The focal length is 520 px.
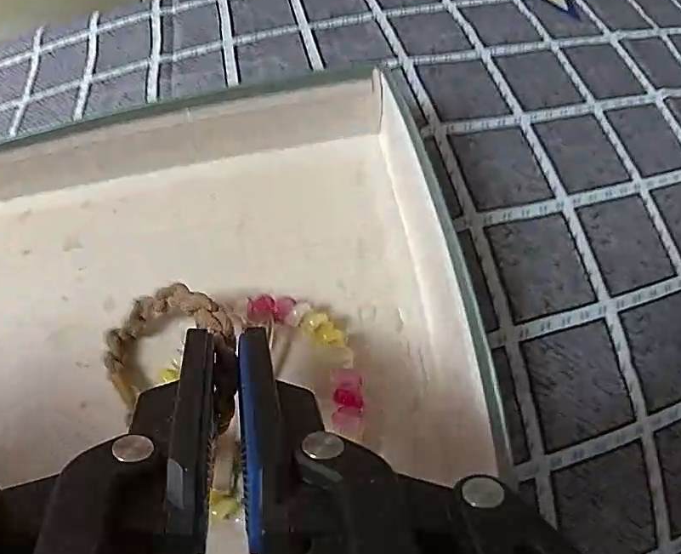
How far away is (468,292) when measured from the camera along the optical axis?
13.4 centimetres

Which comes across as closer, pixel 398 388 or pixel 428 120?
pixel 398 388

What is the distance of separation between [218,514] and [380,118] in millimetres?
146

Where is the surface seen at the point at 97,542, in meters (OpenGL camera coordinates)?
(-0.027, -0.033, -0.053)

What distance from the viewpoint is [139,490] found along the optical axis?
0.069m

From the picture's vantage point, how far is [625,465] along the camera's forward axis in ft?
0.461

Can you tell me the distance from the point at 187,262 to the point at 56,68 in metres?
0.166

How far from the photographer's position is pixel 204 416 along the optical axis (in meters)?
0.085

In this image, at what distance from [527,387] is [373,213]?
80 mm

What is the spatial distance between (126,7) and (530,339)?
27.4 centimetres

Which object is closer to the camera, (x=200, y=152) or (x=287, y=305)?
(x=287, y=305)

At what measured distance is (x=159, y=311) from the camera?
0.536 ft

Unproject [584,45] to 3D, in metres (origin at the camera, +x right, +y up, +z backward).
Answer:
(0.129, 0.108, -0.224)

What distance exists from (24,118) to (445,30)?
0.219 m

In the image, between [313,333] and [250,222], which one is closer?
[313,333]

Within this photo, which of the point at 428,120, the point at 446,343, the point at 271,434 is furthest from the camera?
the point at 428,120

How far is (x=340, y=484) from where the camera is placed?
0.072m

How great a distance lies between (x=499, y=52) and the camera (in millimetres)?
223

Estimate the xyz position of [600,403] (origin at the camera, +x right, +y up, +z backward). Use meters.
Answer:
(0.085, -0.042, -0.150)

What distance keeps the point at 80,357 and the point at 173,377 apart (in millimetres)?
35

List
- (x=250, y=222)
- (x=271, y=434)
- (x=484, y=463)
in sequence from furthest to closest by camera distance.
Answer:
(x=250, y=222), (x=484, y=463), (x=271, y=434)

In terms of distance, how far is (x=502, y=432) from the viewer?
119 millimetres

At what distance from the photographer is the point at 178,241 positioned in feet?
0.588
